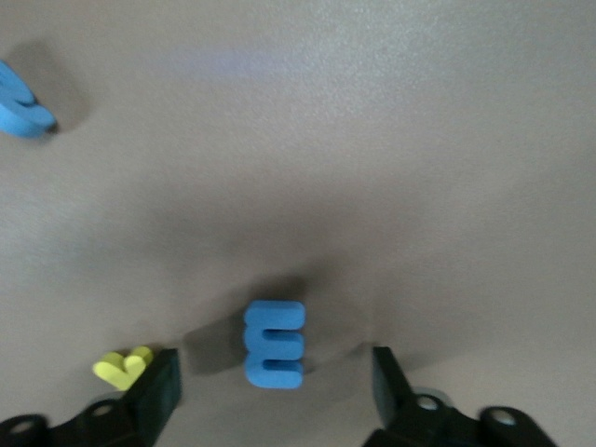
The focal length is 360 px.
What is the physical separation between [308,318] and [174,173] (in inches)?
3.14

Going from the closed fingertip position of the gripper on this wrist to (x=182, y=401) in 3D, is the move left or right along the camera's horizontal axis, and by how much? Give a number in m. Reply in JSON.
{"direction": "left", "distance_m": 0.042}

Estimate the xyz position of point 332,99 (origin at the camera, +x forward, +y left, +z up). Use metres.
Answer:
(0.131, -0.012, 0.046)

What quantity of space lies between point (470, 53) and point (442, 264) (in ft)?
0.260

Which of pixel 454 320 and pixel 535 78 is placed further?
pixel 454 320

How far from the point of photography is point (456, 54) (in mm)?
127

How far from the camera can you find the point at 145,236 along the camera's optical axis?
0.472 feet

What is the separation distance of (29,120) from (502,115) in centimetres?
16.7

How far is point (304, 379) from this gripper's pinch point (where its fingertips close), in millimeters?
16

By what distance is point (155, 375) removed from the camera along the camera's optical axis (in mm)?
128

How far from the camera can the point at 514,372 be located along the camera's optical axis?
15.6 cm

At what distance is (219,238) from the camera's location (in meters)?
0.144

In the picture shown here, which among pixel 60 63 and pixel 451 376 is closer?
pixel 60 63

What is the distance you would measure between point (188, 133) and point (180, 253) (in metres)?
0.048

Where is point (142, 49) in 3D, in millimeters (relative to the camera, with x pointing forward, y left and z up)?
(128, 57, 63)

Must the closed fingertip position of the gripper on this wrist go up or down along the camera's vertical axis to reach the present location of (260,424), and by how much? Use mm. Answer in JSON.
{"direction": "down", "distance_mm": 31}

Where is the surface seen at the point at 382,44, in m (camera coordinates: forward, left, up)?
(0.127, -0.029, 0.064)

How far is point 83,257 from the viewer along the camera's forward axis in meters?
0.146

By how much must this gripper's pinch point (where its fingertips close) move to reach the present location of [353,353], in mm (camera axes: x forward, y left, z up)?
(-9, -34, 4)

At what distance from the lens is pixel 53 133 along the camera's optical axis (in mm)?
135

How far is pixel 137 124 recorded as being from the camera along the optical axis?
134mm

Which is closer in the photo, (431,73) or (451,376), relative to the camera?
(431,73)

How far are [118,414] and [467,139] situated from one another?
0.148m

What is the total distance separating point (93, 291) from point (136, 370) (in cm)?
3.8

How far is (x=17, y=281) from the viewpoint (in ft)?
0.487
